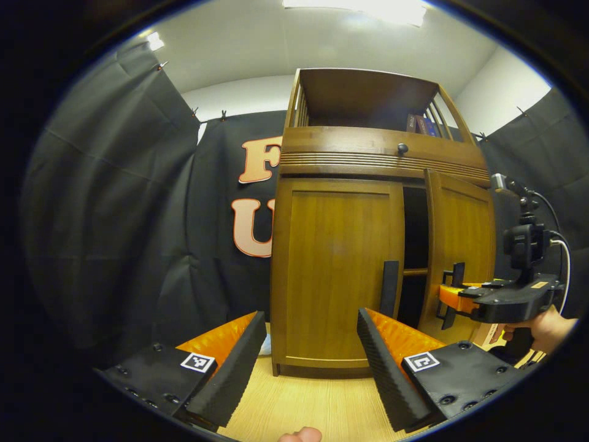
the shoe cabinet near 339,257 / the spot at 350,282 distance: 7 centimeters.
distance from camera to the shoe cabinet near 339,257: 39 centimeters.
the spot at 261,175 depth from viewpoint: 97 centimeters.
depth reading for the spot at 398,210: 38 centimeters.
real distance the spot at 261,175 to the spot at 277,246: 66 centimeters.
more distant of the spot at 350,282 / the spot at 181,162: The spot at 181,162.
